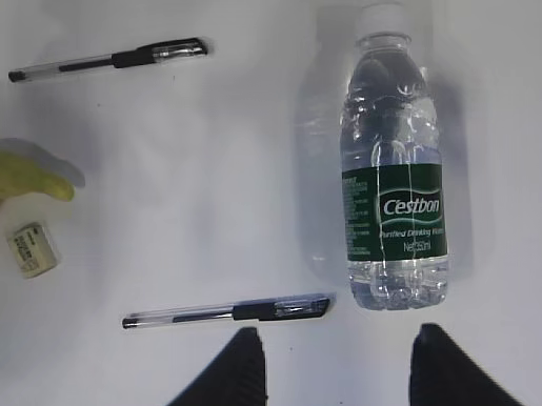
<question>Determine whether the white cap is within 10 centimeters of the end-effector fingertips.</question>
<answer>no</answer>
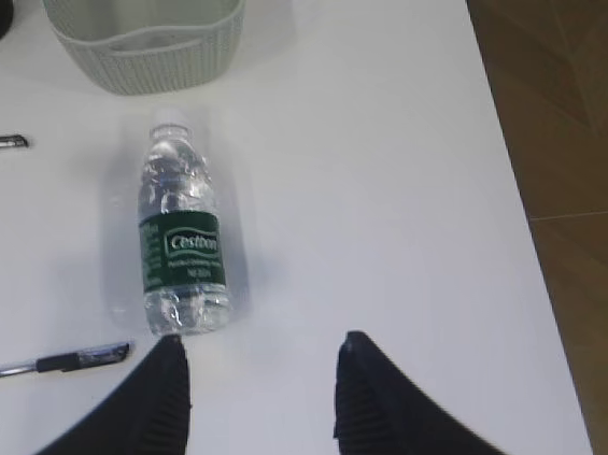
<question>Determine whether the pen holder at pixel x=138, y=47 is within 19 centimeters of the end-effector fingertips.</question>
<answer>no</answer>
